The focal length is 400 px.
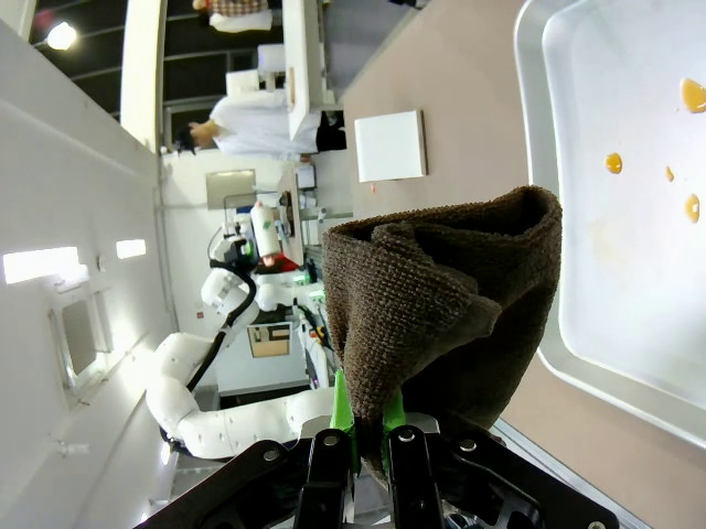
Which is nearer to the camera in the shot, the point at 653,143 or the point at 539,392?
the point at 653,143

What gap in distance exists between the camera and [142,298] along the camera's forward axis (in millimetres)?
4400

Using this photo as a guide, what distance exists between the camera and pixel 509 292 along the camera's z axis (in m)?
0.12

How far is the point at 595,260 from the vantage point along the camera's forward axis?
0.31 m

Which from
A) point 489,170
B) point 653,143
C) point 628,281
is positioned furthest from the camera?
point 489,170

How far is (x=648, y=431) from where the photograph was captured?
0.25m

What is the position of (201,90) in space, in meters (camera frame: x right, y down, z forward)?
(-2.456, -2.932, 5.746)

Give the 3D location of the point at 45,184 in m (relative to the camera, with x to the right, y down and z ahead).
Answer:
(-2.198, -0.626, 2.232)

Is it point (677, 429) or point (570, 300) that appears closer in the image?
point (677, 429)

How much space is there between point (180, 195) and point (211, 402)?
3282mm

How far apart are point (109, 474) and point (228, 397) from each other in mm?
3472

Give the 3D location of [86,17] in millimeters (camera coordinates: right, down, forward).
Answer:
(-4101, -3926, 4270)

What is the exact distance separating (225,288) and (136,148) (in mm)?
4626

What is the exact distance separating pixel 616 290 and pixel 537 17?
261 mm

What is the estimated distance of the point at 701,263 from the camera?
203 mm

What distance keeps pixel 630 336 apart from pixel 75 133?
3.77 metres

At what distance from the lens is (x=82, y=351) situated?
2575 mm

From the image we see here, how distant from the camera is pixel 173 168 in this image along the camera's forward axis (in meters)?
5.78

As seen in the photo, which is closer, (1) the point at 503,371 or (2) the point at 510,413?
(1) the point at 503,371

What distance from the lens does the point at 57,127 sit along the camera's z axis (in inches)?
93.34

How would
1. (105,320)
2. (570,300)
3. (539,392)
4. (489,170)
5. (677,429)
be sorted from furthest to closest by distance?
1. (105,320)
2. (489,170)
3. (539,392)
4. (570,300)
5. (677,429)

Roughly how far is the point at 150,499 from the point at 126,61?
601.1 cm

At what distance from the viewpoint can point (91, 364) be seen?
2.68 metres
